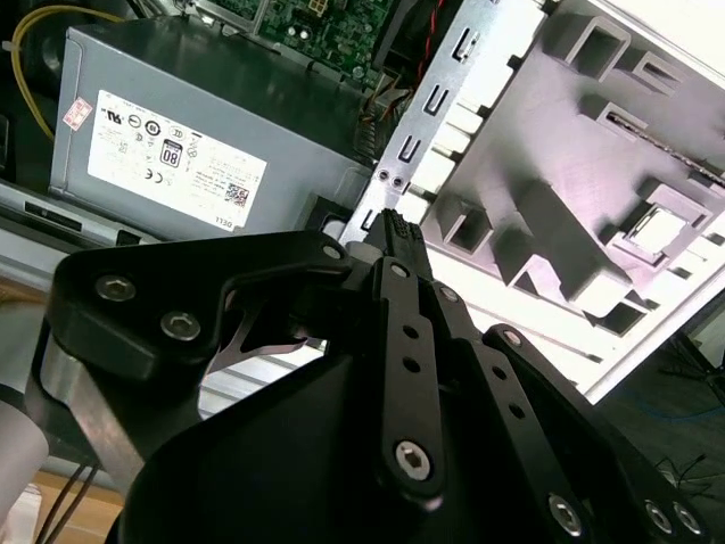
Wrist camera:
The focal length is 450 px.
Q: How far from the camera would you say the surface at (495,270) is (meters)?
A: 0.418 m
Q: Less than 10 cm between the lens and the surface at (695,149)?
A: no
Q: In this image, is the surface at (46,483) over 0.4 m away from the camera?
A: yes
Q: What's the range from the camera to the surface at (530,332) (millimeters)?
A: 461 mm
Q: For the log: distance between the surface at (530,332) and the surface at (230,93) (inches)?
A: 14.8 in
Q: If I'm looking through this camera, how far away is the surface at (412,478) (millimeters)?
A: 61 mm
